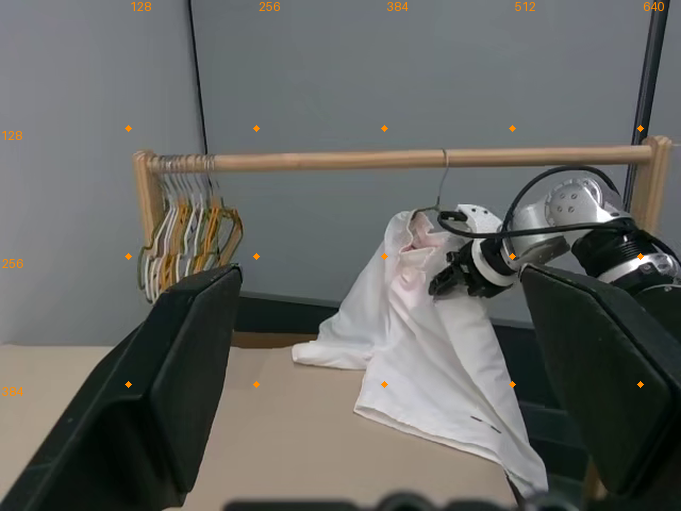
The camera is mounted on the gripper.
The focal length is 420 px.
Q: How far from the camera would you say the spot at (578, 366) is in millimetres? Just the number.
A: 81
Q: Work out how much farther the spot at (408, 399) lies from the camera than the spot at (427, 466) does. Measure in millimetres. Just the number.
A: 99
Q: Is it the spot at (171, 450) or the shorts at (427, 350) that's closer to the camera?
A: spot at (171, 450)
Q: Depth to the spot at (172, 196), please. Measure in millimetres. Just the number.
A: 674
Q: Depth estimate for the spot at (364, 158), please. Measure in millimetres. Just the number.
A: 651
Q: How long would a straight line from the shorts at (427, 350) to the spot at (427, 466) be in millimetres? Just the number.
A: 202
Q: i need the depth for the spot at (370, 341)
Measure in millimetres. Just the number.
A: 679
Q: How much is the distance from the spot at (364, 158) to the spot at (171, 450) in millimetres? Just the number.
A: 617
